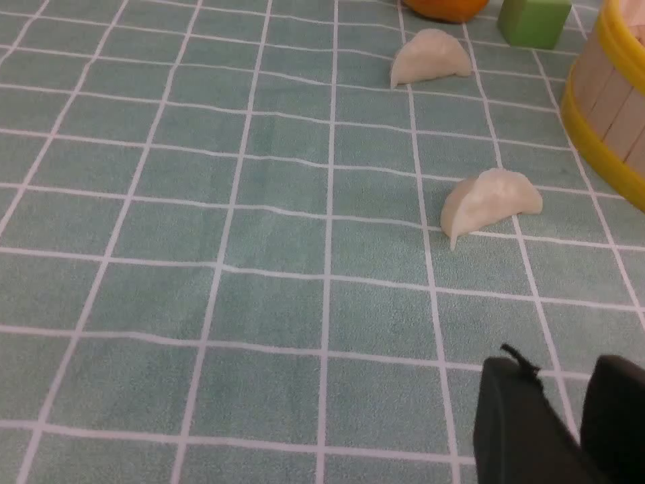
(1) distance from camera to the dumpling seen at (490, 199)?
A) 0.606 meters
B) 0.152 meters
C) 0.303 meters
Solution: C)
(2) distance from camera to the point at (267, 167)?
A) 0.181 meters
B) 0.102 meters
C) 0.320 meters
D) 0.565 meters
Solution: C)
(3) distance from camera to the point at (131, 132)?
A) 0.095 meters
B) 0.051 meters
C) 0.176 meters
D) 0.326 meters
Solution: D)
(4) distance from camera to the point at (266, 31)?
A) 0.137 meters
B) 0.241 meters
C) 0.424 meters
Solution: C)
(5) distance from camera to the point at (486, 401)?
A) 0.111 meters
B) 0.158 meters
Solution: A)
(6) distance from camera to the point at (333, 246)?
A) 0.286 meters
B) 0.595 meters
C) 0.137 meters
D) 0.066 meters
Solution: A)
